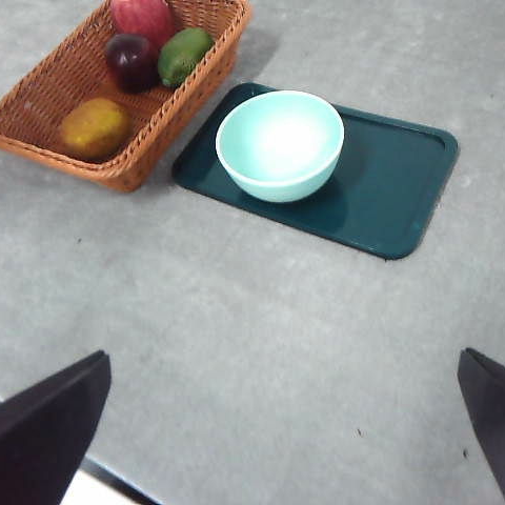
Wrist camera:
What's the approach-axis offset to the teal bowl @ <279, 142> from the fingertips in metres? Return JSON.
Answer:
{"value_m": 0.393}
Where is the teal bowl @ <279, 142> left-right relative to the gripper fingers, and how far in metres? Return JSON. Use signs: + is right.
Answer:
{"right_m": -0.005}
